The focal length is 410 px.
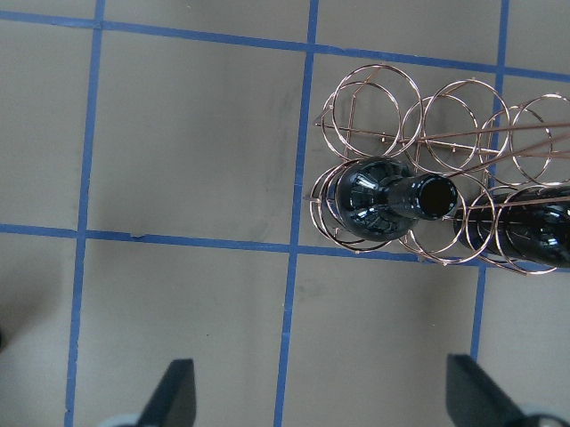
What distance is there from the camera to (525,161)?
517 mm

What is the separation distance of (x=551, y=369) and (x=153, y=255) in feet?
1.71

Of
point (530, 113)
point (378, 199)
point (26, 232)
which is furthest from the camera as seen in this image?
point (530, 113)

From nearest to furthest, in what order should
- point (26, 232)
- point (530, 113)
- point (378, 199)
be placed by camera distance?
point (378, 199), point (26, 232), point (530, 113)

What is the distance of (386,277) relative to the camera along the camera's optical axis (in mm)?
506

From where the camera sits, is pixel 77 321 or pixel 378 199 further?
pixel 77 321

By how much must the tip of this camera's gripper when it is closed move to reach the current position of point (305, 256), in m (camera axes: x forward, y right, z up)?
(0.337, 0.010, 0.006)

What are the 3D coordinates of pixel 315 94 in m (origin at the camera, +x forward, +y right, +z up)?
(0.491, 0.034, 0.141)

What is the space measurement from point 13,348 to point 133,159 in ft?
0.84

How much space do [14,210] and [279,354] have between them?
1.141 feet

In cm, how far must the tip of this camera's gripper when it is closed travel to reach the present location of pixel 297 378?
37.1

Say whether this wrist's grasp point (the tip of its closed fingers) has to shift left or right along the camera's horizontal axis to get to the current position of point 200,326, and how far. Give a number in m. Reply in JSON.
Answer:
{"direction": "left", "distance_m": 0.114}

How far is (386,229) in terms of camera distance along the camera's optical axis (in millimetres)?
330

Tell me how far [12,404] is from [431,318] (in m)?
0.51

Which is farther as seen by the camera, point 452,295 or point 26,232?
point 452,295

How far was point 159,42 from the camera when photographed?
1.554ft

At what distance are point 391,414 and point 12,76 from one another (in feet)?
1.96

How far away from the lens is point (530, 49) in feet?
1.67

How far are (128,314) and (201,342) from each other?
0.299 feet

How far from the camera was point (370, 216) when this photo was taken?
1.068 feet

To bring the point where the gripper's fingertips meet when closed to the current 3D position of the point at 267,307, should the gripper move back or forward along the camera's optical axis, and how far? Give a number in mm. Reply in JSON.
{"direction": "forward", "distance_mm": 336}

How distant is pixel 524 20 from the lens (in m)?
0.51

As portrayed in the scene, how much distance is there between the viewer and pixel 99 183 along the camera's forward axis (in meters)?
0.47

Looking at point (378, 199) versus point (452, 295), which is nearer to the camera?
point (378, 199)

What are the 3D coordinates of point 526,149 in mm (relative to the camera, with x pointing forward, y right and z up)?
(502, 291, 78)

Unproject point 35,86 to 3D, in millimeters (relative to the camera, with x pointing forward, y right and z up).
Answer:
(464, -283, 143)

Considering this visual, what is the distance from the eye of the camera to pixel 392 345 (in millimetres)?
510
